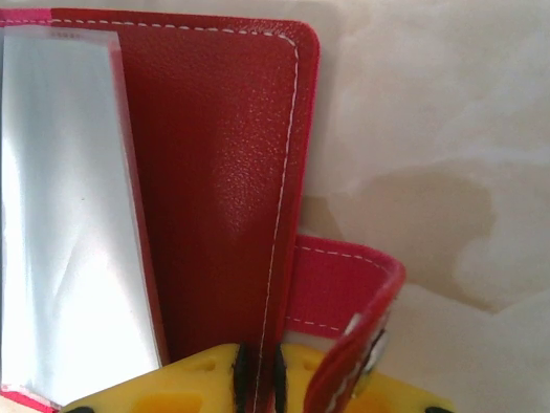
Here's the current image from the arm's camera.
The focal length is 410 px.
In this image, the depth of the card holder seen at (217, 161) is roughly 3 inches.
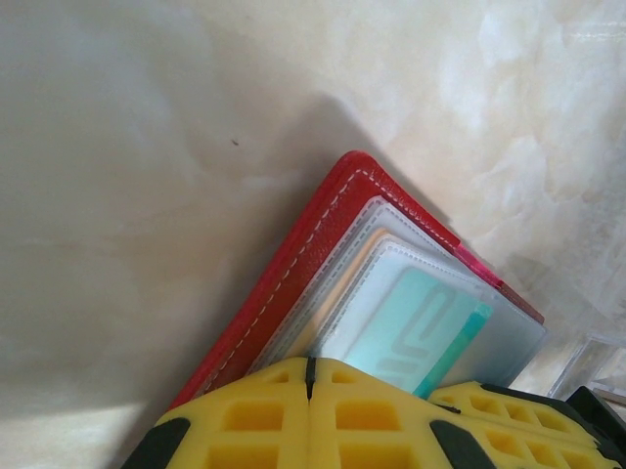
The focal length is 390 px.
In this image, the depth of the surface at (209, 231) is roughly 3 inches.
